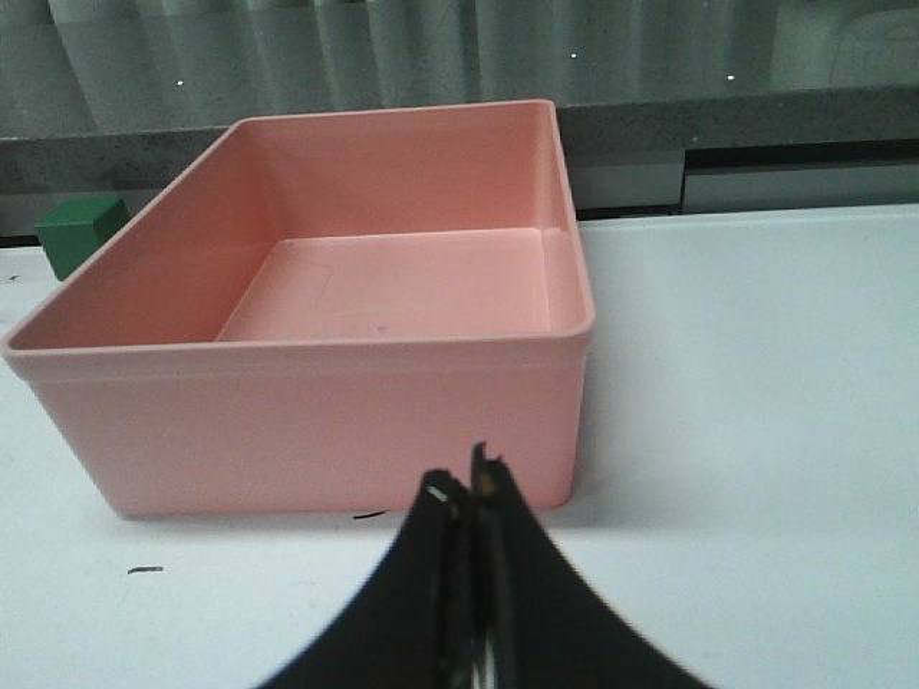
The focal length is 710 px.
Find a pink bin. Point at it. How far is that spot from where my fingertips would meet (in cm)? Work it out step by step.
Where the fingertips would meet: at (472, 521), depth ≈ 11.7 cm
Pink bin: at (349, 300), depth ≈ 49.7 cm
Ahead = object depth - fingertip depth = 49.7 - 11.7 = 38.0 cm
Right of the fingertips ≈ -7.7 cm
Down from the fingertips ≈ -5.1 cm
Distance = sqrt(ahead^2 + right^2 + down^2) = sqrt(38.0^2 + (-7.7)^2 + (-5.1)^2) = 39.1 cm
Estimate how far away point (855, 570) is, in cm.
28.8
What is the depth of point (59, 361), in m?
0.283
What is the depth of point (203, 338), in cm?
45.2
